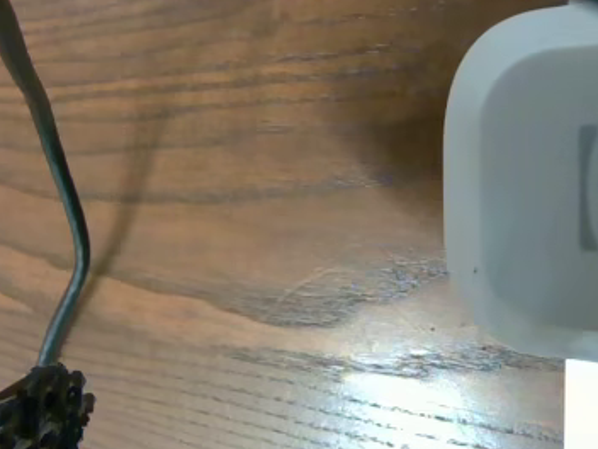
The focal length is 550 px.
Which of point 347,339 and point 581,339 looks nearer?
point 581,339

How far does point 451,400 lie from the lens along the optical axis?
5.60 inches

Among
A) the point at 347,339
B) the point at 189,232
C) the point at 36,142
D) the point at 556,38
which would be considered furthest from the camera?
the point at 36,142

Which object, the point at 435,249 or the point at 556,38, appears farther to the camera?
the point at 435,249

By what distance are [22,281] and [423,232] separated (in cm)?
16.8

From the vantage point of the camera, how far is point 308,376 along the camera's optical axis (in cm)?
16.4

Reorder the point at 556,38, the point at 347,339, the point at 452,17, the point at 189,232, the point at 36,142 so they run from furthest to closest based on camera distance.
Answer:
the point at 36,142, the point at 189,232, the point at 347,339, the point at 452,17, the point at 556,38

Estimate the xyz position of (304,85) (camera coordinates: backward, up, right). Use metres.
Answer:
(-0.153, 0.039, 0.002)

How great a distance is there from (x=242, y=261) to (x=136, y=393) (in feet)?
0.228

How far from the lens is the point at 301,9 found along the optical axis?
0.150 meters

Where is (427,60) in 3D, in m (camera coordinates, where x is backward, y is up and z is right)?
(-0.135, 0.041, 0.032)

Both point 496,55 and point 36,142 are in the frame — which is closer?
point 496,55

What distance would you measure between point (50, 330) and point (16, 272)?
30 mm

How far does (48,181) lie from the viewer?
0.698ft

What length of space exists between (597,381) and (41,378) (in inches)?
3.83

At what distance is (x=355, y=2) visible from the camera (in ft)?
0.467

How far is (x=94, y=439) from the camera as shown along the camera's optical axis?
0.709 ft

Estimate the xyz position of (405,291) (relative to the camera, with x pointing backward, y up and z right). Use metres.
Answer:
(-0.145, -0.018, 0.028)

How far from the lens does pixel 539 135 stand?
0.230ft

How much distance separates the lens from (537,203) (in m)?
0.071

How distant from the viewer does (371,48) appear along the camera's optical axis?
5.58 inches

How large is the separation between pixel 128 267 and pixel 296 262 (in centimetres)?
6.8

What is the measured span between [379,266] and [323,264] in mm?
17
